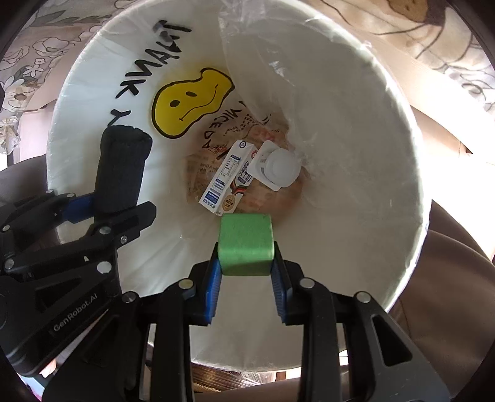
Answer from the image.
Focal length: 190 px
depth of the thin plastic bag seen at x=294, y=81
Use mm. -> 88
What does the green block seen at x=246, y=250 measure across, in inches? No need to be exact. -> 1
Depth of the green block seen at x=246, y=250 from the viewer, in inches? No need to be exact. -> 4
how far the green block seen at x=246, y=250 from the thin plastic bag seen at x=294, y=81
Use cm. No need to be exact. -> 10
